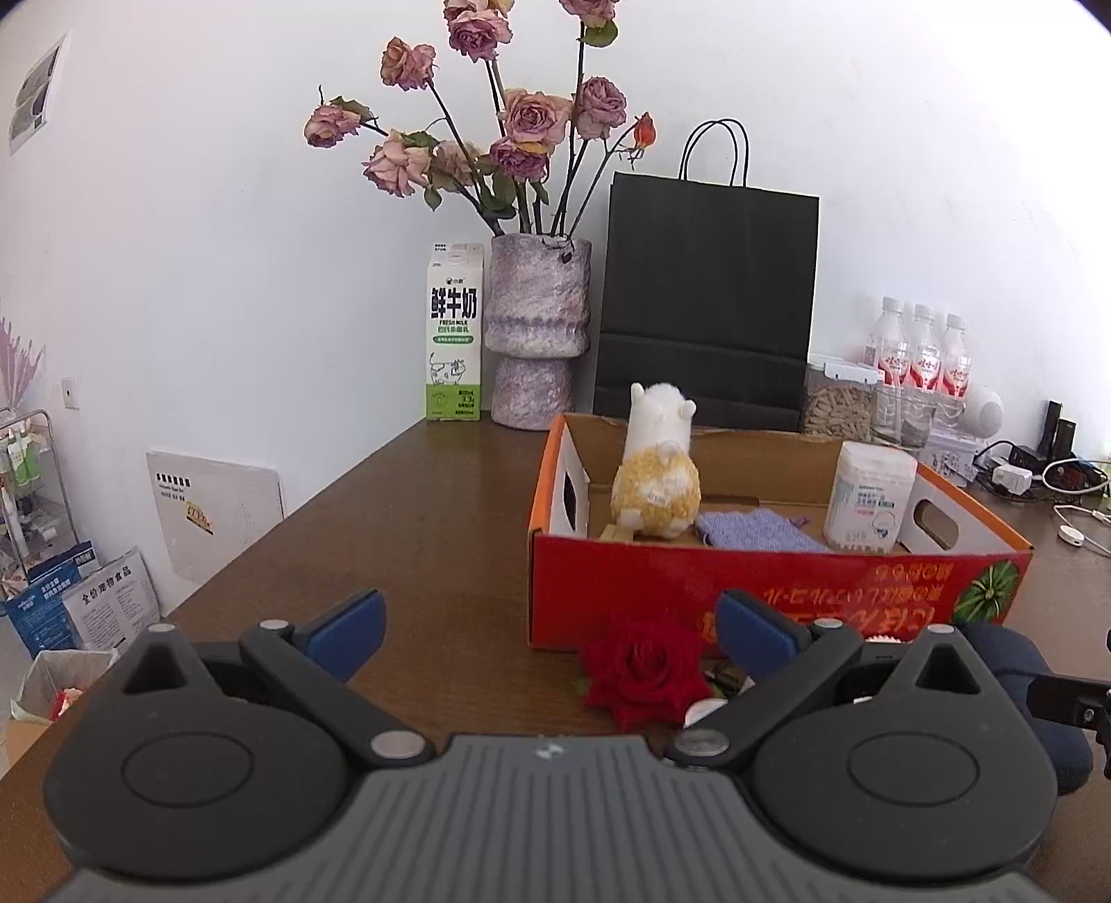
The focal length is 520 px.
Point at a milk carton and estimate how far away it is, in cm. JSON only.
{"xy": [453, 352], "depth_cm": 64.1}
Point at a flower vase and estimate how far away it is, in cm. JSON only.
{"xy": [538, 305], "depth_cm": 58.1}
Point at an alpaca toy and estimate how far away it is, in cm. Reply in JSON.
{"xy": [657, 493], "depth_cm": 31.5}
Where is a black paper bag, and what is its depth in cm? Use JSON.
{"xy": [707, 299], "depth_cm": 55.9}
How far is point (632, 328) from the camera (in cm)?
58.3
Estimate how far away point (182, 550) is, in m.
0.986
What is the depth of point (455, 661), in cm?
25.1
